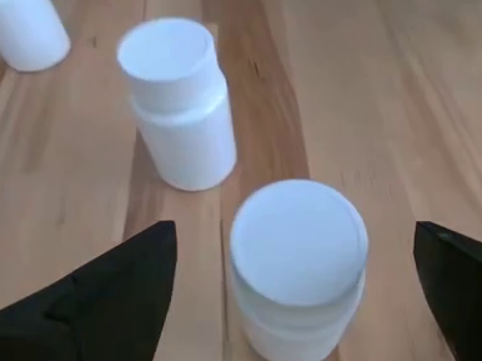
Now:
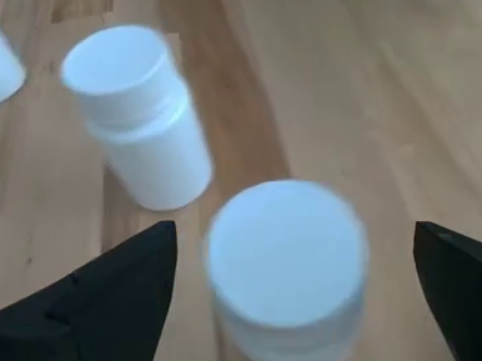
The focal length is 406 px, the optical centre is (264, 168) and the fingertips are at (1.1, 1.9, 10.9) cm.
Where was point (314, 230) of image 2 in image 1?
[325, 226]
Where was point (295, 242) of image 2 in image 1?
[308, 235]
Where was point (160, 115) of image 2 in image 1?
[199, 105]
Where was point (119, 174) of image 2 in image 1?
[152, 151]
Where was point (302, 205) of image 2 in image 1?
[316, 206]
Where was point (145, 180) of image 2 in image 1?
[176, 161]
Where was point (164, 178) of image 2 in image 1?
[194, 161]
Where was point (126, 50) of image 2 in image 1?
[179, 43]
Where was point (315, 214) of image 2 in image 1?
[328, 212]
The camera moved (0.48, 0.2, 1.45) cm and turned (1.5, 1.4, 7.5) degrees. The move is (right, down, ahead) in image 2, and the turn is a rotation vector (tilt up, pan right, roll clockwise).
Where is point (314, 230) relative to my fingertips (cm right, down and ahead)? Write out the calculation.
Match in image 1: (325, 226)
Lens distortion: small
Corrected for the turn = (325, 226) rotated by (-1.5, -1.4, -7.5) degrees = (323, 229)
Shift in x = 323 - 314 = 9 px, too small to triangulate
Depth: about 9.2 cm
Right of the camera = (x - centre x) * depth / focal length = (314 - 264) * 9.2 / 406 = 1.1 cm
Down from the camera = (y - centre y) * depth / focal length = (230 - 168) * 9.2 / 406 = 1.4 cm
Offset = (right, down, depth) - fingertips = (1.1, 1.4, 9.2) - (1.1, 1.9, 10.9) = (0.0, -0.5, -1.7) cm
If I closed now, would that point be between the fingertips? maybe
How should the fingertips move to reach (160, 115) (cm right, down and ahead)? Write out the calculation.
Match in image 1: (199, 105)
Lens distortion: small
Corrected for the turn = (199, 105) rotated by (-1.5, -1.4, -7.5) degrees = (182, 125)
Shift in x = 182 - 160 = 22 px
Pixels from centre = 182 - 264 = -82 px
Depth = (focal length * move right - pixels from centre * move ahead) / shift = (406 * 0.48 - (-82) * 1.45) / 22 = (194.88 - (-118.9)) / 22 = 313.78 / 22 = 14.3 cm
Right of the camera = (x - centre x) * depth / focal length = (160 - 264) * 14.3 / 406 = -3.7 cm
Down from the camera = (y - centre y) * depth / focal length = (115 - 168) * 14.3 / 406 = -1.9 cm
Offset = (right, down, depth) - fingertips = (-3.7, -1.9, 14.3) - (1.1, 1.9, 10.9) = (-4.8, -3.8, 3.4) cm
If I closed now, would that point be between the fingertips? no
